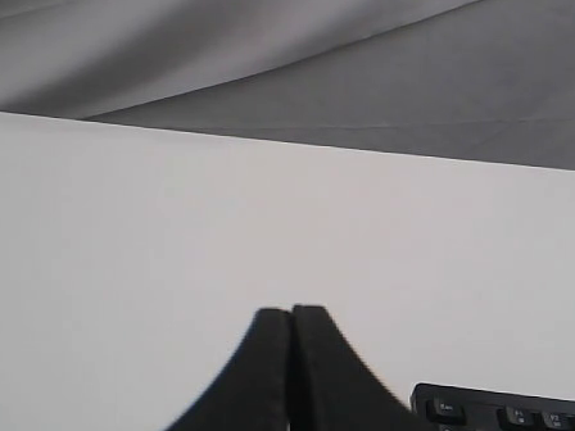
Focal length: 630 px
Guess how far the point at <276, 103> is from the lens.
[1] 0.27 meters
[2] 0.54 meters
[3] 2.08 meters
[4] 1.06 meters
-> 4
Guess how far the point at <17, 202> is from the lens.
[1] 1.06 meters
[2] 1.53 meters
[3] 0.73 meters
[4] 0.51 meters
-> 4
Guess how far the point at <338, 375> is from the lens.
[1] 0.35 meters
[2] 0.04 meters
[3] 0.09 meters
[4] 0.17 meters
-> 3
Guess how far the point at <113, 37> is from the lens.
[1] 2.15 meters
[2] 0.98 meters
-> 2
Guess how far the point at <243, 51> is from the lens.
[1] 1.01 meters
[2] 0.30 meters
[3] 0.16 meters
[4] 0.55 meters
-> 1
Guess how far the point at <155, 153> is from the lens.
[1] 1.12 meters
[2] 0.59 meters
-> 2
